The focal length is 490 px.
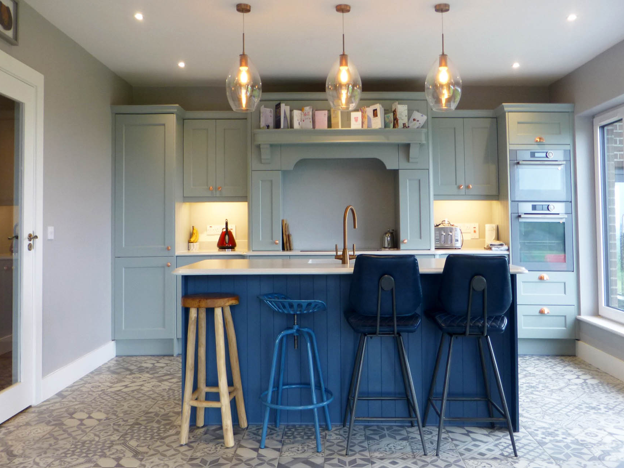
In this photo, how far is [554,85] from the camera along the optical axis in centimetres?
512

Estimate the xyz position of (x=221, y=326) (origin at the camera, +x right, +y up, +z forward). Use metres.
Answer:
(-0.50, -0.51, 2.73)

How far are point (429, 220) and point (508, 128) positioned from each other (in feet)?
3.83

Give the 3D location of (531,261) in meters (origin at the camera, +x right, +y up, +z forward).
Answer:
(2.12, -0.27, 4.69)

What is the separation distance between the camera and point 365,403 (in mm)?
2953

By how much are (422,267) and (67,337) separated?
283 centimetres

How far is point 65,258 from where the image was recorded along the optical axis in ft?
12.7

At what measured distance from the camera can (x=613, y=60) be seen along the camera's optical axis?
4.04m

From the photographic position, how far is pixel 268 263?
329 cm

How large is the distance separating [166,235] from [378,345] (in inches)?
105

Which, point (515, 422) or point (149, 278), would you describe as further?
point (149, 278)

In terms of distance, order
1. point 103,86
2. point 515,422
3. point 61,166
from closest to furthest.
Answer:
point 515,422 < point 61,166 < point 103,86

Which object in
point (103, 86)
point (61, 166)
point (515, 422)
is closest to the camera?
point (515, 422)

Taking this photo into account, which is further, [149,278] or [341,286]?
[149,278]

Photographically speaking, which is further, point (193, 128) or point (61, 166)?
point (193, 128)

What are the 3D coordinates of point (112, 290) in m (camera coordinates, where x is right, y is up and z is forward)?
(-1.90, -0.54, 4.75)

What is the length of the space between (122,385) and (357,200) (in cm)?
288

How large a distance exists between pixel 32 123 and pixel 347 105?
2.14 meters

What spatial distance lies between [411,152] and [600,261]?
6.68ft

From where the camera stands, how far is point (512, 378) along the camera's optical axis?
2.85 meters

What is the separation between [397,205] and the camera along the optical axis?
202 inches

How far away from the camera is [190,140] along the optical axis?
503 cm

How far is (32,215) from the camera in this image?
11.2 feet
